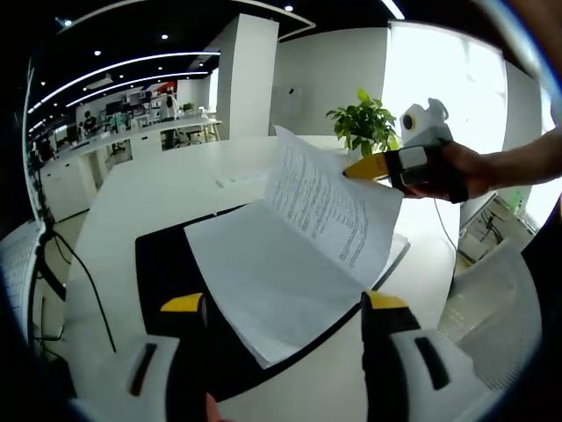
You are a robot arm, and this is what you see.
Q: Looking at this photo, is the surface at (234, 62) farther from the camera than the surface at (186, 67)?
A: Nope
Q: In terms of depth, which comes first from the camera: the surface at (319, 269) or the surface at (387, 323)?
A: The surface at (387, 323) is closer to the camera.
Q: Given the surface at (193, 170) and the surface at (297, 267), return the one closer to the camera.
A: The surface at (297, 267) is closer to the camera.
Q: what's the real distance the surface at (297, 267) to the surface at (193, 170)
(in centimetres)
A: approx 51 cm
